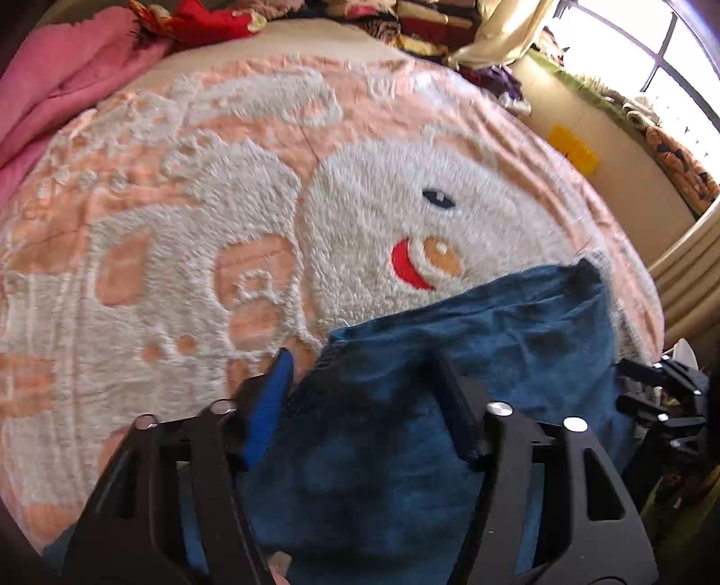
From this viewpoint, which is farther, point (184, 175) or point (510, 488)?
point (184, 175)

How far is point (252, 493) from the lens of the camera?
7.9cm

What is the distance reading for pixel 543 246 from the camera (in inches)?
8.21

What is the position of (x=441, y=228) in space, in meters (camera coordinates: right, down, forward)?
(0.061, -0.044, 0.196)

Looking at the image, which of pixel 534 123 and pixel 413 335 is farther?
pixel 534 123

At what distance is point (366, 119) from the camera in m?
0.26

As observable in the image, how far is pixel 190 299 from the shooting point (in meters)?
0.13

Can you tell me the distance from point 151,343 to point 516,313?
8.10 inches

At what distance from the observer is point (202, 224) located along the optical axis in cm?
15.3

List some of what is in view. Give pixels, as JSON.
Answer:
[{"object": "window", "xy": [651, 59]}]

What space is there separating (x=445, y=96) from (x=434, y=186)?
11.97 inches

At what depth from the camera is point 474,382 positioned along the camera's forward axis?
8.5 centimetres

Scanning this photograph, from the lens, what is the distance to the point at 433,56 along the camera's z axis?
44.62 inches

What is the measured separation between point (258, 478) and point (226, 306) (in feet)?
0.28

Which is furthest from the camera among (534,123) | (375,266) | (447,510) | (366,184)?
(534,123)

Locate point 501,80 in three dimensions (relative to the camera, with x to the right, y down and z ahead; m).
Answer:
(0.737, -1.074, 0.996)

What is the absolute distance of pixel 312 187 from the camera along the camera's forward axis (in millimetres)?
186

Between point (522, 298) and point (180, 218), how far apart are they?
9.01 inches
